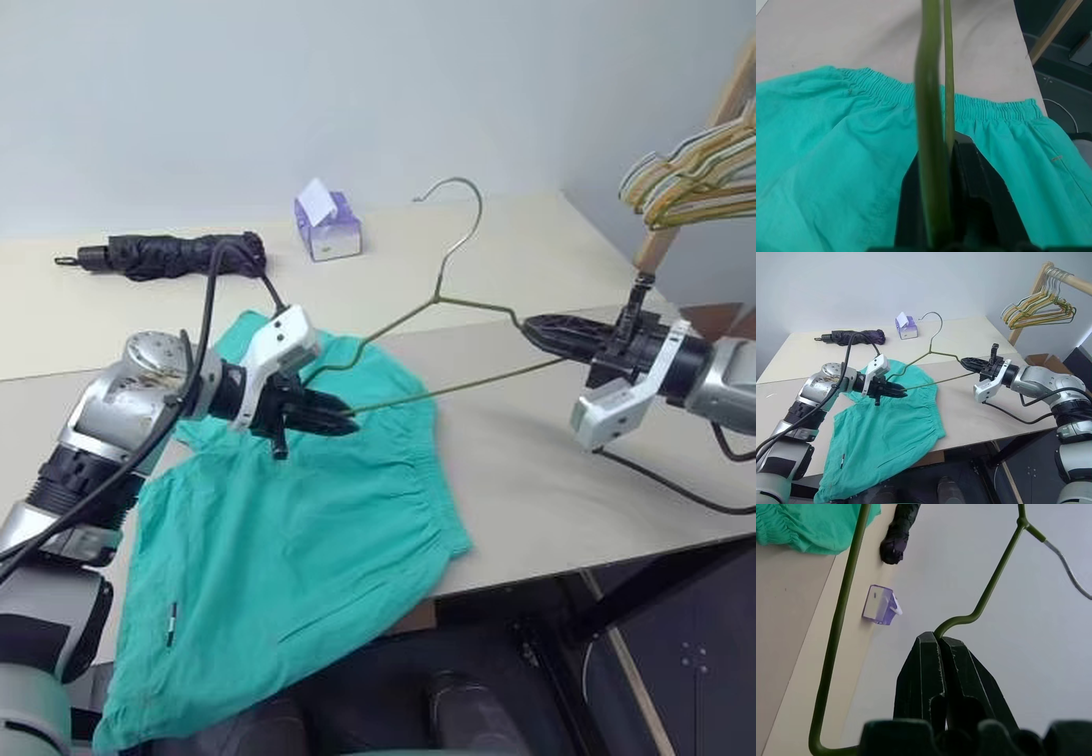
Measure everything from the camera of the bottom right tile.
Q1. Say the depth of the bend at [987, 593]. Roughly is fine.
A1. 11 cm

Q2. What's the depth to point [794, 681]? Roughly is fine.
A2. 31 cm

Q3. In this photo, does point [803, 586] lie less than 62 cm from the point the shot was taken from? (yes/no)
A3. yes

Q4. Point [928, 678] and point [777, 536]: how much farther off is the second one? Roughly is fine.
A4. 11 cm

Q5. distance from camera to point [899, 745]? Roughly is fine.
A5. 4 cm

Q6. How far is point [773, 700] from where the picture was taken? Roughly is fine.
A6. 27 cm

